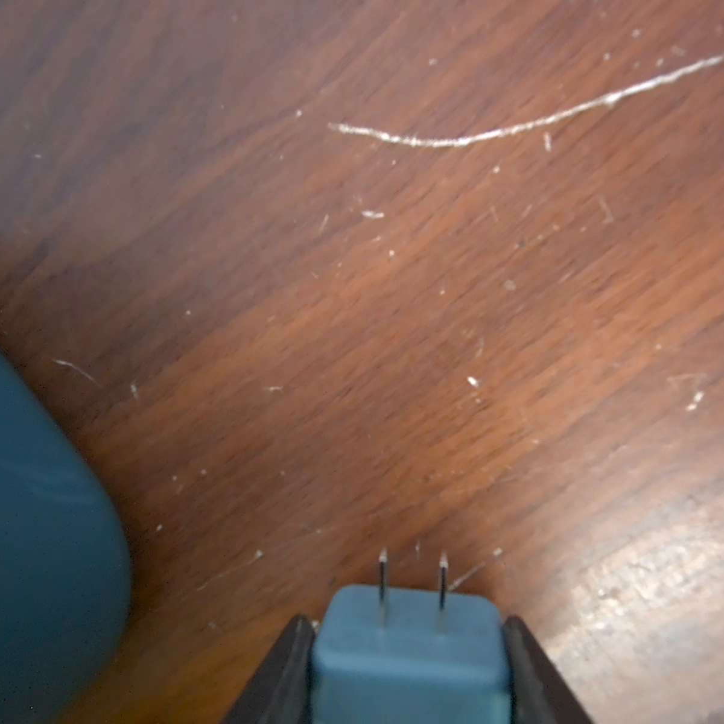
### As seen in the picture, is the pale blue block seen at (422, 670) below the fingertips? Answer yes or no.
Yes.

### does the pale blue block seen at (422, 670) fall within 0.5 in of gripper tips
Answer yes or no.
No.

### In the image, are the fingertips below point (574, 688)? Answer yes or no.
No.

